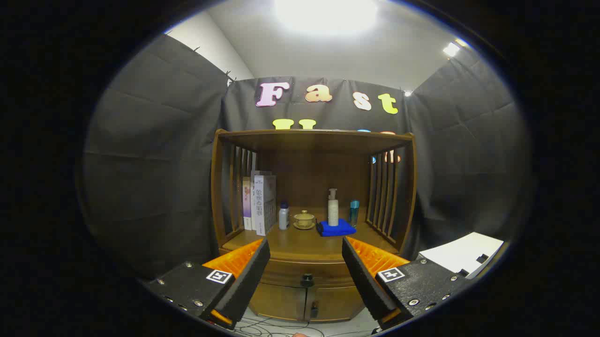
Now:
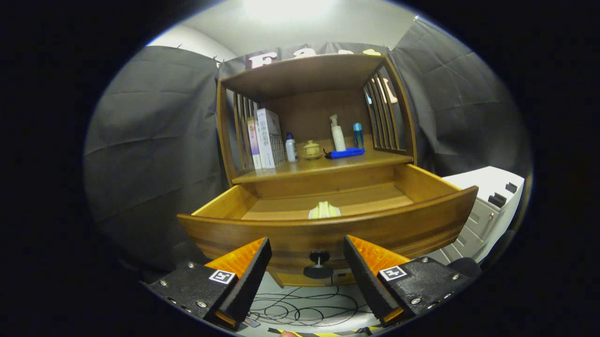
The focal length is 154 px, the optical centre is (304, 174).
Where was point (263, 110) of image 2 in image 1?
[261, 177]
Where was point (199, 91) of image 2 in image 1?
[201, 112]
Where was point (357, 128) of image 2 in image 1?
[354, 205]
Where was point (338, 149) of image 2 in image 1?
[331, 223]
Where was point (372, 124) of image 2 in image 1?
[370, 198]
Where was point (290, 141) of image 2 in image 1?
[284, 210]
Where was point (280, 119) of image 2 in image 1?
[277, 180]
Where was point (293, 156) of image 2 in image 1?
[284, 225]
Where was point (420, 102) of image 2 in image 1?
[423, 162]
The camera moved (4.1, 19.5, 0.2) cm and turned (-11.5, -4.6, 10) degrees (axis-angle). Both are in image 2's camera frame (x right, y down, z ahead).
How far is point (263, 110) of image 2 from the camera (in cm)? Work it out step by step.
In image 1: (261, 177)
Lens distortion: too large to triangulate
Estimated depth ~ 49.5 cm
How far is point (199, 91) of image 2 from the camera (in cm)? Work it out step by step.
In image 1: (201, 112)
Lens distortion: too large to triangulate
Estimated depth ~ 84.4 cm
